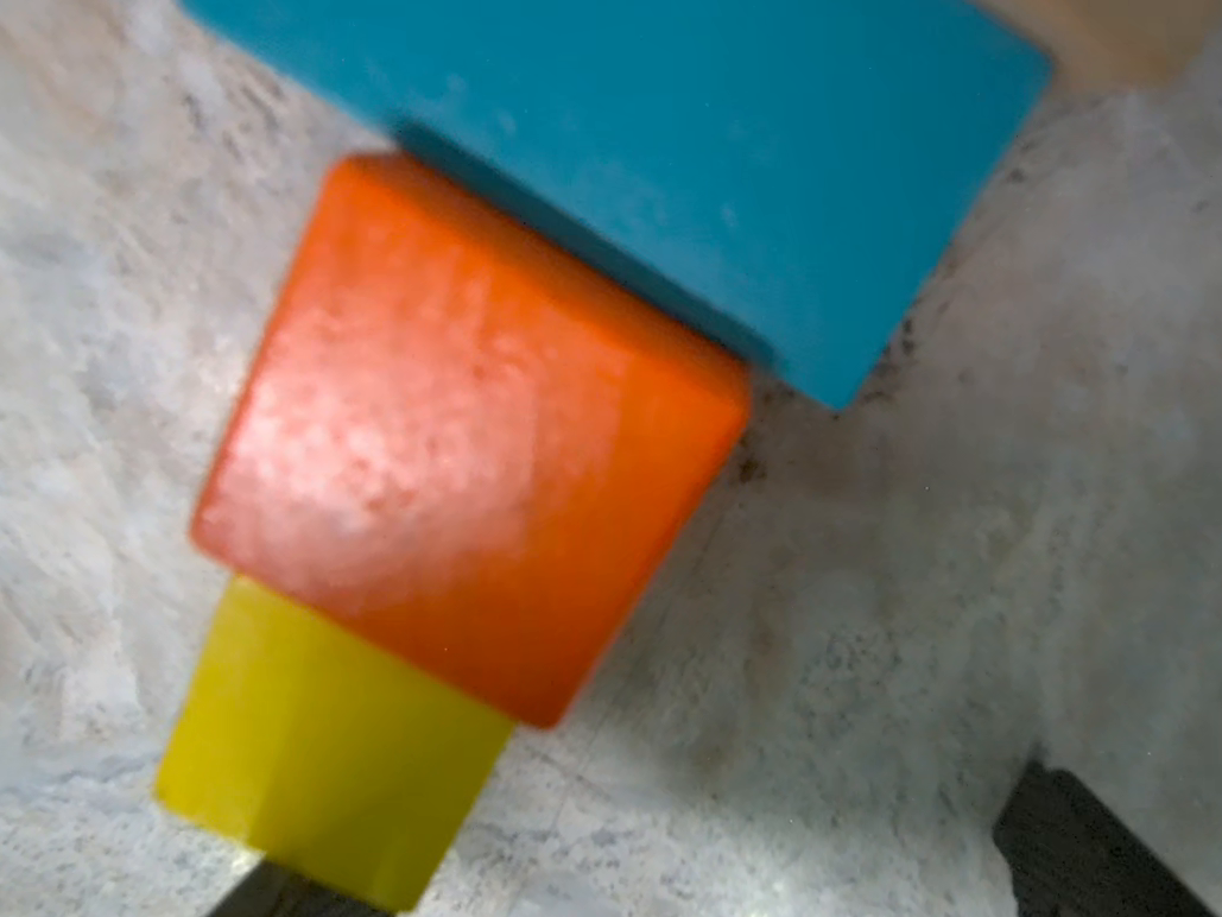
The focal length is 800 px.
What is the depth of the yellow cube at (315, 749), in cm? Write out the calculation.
Real span ≈ 2.7 cm
Edge pixels: (190, 687), (462, 823)
Span in pixels = √((462 - 190)² + (823 - 687)²) = 304 px
Depth = focal length · real span / span in pixels = 800 · 2.7 / 304 = 7.1 cm
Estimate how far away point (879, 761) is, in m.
0.096
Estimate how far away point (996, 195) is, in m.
0.079
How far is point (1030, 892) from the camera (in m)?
0.092
